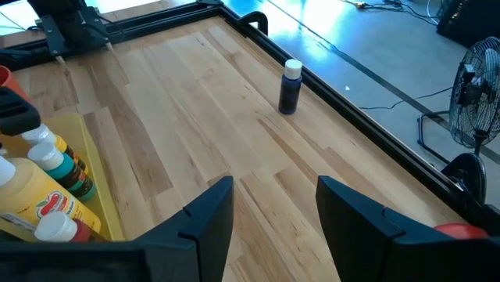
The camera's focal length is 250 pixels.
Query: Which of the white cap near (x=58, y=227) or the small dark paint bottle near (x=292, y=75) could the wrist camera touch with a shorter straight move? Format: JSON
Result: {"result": "the white cap"}
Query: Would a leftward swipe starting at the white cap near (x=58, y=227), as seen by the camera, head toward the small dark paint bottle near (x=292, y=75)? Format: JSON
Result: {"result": "no"}
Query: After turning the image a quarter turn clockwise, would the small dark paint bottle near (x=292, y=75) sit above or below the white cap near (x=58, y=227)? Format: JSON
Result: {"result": "below"}
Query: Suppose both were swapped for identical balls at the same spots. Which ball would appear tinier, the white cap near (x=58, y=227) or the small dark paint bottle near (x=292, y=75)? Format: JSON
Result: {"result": "the small dark paint bottle"}
